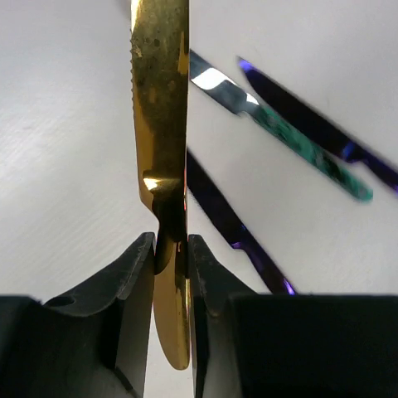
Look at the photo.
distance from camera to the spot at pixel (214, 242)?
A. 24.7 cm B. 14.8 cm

A

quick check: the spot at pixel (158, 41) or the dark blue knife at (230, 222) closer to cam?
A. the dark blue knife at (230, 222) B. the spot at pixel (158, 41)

B

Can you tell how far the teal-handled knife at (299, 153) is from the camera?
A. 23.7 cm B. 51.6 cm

A

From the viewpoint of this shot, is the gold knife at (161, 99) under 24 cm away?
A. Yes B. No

A

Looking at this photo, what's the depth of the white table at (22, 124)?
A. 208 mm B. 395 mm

A

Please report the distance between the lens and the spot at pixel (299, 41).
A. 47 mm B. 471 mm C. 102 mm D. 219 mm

D

